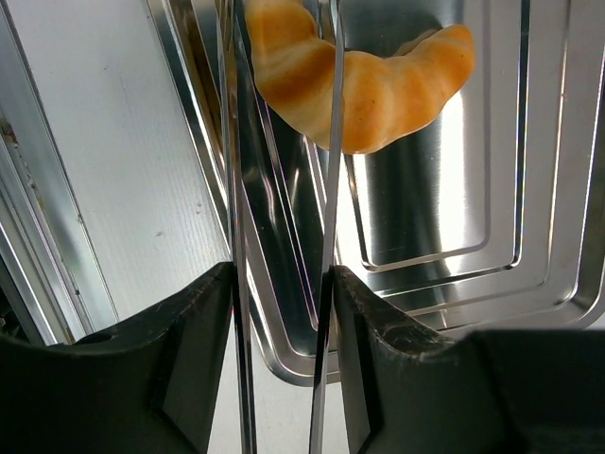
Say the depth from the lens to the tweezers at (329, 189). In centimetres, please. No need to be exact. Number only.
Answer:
23
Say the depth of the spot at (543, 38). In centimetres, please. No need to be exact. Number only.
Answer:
20
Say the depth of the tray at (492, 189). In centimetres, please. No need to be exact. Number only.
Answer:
24
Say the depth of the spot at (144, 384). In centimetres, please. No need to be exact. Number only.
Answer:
7
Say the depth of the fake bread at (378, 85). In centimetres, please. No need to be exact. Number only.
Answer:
17
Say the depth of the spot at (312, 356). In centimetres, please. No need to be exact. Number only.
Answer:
29
